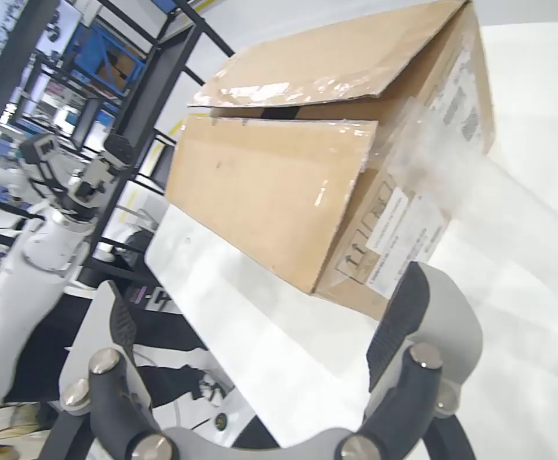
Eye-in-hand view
> How far is the spot at (311, 370) from where the picture was taken? Roughly is fine.
35 cm
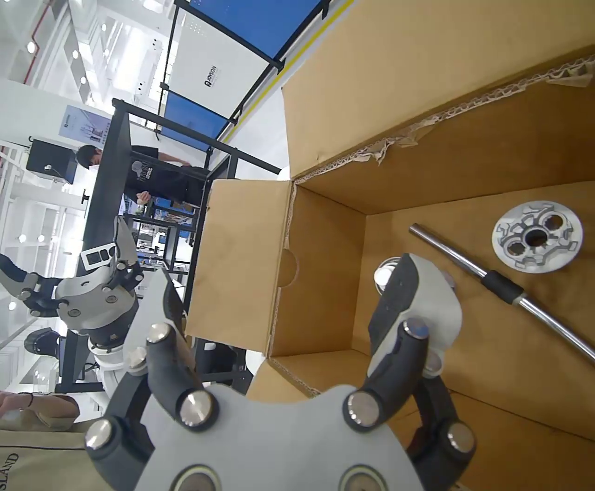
> How far is the spot at (279, 61) from where the picture was taken? Roughly is fine.
222 cm
